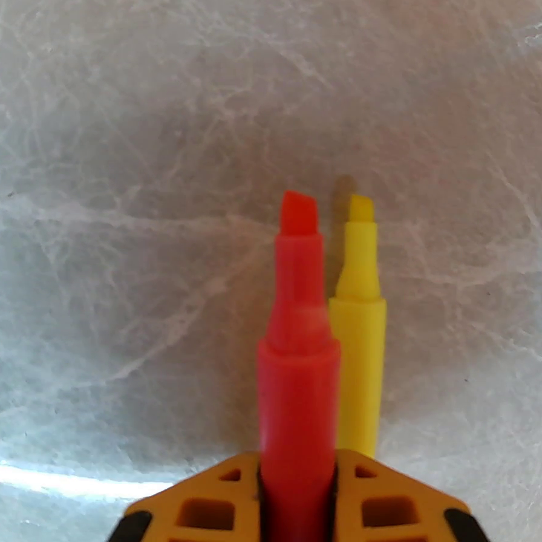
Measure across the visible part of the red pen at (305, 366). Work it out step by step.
True size ≈ 1.4 cm
Opposite edges: (257, 366), (339, 366)
Apparent size = 339 - 257 = 82 px
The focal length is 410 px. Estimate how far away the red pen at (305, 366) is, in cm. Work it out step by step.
Distance from the camera = focal length × true size / apparent size = 410 × 1.4 / 82 = 7.0 cm
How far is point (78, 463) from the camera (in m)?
0.093
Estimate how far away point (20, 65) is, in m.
0.083
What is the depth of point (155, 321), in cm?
9.7
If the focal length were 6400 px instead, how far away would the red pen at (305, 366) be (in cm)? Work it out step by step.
Distance from the camera = focal length × true size / apparent size = 6400 × 1.4 / 82 = 109.3 cm
